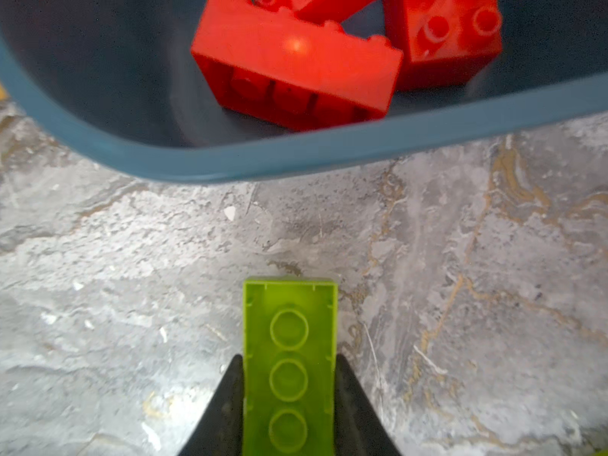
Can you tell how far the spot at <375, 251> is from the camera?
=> The scene depth at the spot at <375, 251> is 11 centimeters.
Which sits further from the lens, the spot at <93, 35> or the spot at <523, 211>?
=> Checking the spot at <523, 211> against the spot at <93, 35>, the farther from the camera turns out to be the spot at <523, 211>.
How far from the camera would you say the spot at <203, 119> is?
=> From where the picture was taken, the spot at <203, 119> is about 11 centimeters away.
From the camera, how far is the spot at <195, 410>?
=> In camera coordinates, the spot at <195, 410> has a depth of 11 centimeters.
